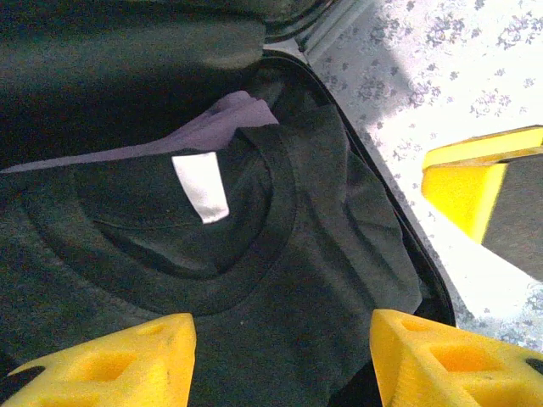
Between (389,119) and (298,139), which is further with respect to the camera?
(389,119)

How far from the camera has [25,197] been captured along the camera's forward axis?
155 millimetres

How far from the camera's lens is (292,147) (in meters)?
0.260

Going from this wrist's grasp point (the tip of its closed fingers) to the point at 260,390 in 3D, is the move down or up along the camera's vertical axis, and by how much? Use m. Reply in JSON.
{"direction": "down", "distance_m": 0.076}

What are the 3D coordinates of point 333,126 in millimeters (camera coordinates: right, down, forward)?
(48, -64, 276)

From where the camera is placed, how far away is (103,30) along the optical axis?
0.624ft

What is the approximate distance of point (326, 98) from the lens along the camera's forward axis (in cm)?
33.8

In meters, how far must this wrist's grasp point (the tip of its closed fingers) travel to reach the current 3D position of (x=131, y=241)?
0.109

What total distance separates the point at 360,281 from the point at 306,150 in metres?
0.109

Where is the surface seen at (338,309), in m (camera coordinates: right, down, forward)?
(0.045, 0.075, 0.236)

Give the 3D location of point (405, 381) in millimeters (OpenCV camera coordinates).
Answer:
(27, 37, 68)

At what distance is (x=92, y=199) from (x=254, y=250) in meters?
0.106

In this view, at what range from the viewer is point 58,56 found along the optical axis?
0.574 feet

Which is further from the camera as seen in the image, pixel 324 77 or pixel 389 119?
pixel 324 77

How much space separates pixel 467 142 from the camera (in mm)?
198

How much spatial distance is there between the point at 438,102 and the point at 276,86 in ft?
0.902

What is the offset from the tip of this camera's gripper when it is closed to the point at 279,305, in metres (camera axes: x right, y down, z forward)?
(0.001, 0.033, 0.130)

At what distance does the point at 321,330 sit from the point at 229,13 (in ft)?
0.791

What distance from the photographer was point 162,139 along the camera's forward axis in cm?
26.9

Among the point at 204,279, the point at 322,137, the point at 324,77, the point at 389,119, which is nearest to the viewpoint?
the point at 204,279

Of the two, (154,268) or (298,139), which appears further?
(298,139)

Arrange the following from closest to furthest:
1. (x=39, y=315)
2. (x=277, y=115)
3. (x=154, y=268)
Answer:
(x=39, y=315) → (x=154, y=268) → (x=277, y=115)

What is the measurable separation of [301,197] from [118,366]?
0.202 meters

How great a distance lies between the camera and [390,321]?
0.079 metres

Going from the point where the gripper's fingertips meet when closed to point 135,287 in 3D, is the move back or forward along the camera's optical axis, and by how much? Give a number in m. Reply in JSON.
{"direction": "forward", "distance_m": 0.082}

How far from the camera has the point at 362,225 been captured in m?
0.263

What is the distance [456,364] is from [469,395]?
0.019 metres
